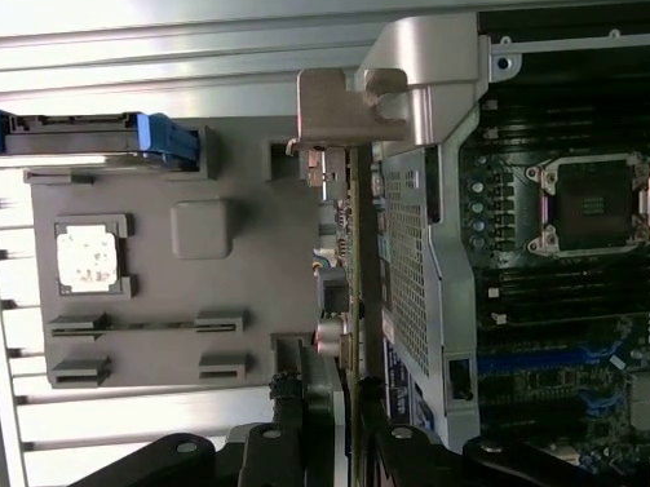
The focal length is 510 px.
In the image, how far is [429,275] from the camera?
0.25 meters

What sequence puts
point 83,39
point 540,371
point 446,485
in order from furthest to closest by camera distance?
point 540,371 → point 83,39 → point 446,485

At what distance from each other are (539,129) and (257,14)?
8.96 inches

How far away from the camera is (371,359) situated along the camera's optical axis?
39.9 centimetres

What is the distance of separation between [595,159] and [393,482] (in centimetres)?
36.9

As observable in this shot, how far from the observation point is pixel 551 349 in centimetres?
40.4

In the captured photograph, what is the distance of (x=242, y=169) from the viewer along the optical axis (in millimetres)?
387

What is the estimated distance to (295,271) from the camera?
0.40 metres

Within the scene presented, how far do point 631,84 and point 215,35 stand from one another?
312 mm

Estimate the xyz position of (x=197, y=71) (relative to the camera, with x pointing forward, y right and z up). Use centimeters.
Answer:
(38.3, -9.8, 13.1)

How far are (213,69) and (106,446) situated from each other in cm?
31.6

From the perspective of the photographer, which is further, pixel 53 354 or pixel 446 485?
pixel 53 354

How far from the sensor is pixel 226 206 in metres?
0.25

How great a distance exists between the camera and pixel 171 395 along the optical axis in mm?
408

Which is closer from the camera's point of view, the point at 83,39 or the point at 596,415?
the point at 83,39

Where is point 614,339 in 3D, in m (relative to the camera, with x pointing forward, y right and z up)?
(0.408, 0.227, -0.075)

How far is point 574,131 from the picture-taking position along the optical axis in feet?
1.27
